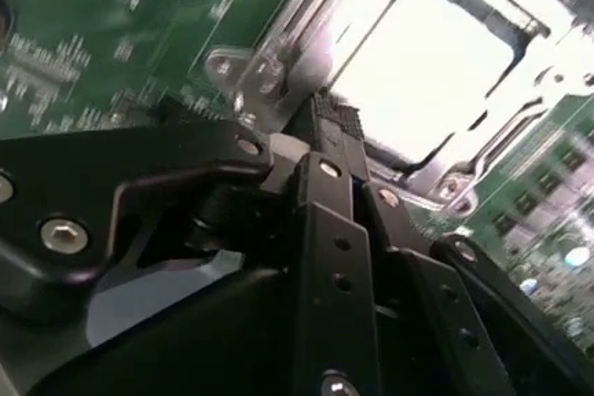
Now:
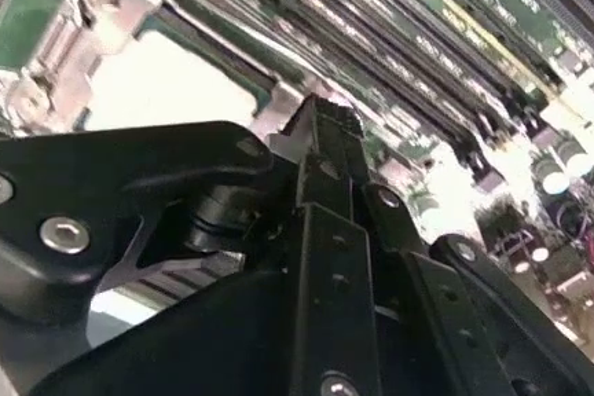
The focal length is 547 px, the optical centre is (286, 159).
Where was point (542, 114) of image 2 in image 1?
out of view
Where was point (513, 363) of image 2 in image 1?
on the gripper
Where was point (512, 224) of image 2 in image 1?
out of view
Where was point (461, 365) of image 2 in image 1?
on the gripper
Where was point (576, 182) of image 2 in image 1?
out of view
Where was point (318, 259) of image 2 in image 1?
on the gripper
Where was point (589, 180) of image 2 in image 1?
out of view
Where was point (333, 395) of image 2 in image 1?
on the gripper
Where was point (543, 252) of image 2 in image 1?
out of view
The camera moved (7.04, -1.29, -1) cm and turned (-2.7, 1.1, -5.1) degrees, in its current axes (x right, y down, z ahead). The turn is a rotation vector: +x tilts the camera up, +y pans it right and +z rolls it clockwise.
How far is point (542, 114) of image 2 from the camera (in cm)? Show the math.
In image 1: out of view, so can't triangulate
Estimated depth ≈ 15.6 cm
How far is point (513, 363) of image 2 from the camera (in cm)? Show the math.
In image 1: it moves with the camera, so can't triangulate
Estimated depth ≈ 10.0 cm
